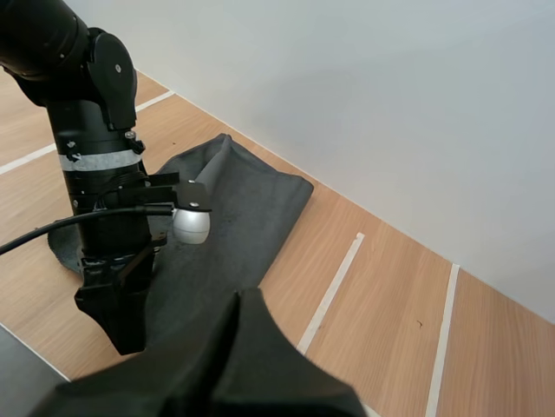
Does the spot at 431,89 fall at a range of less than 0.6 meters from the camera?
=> Yes
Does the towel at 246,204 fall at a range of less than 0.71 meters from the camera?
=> Yes
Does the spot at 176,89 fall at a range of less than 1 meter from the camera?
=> Yes
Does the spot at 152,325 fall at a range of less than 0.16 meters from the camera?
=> No
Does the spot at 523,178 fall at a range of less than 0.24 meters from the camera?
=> No
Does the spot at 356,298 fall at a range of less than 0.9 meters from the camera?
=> Yes
